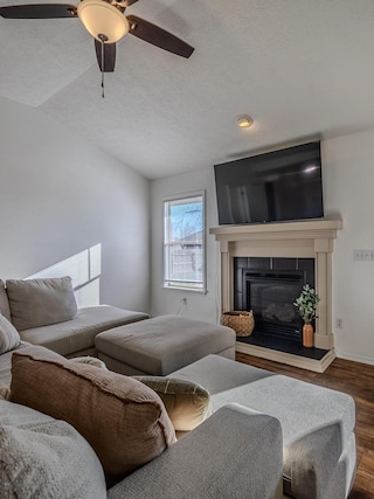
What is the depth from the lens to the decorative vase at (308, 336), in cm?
304.5
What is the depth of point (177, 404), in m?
0.982
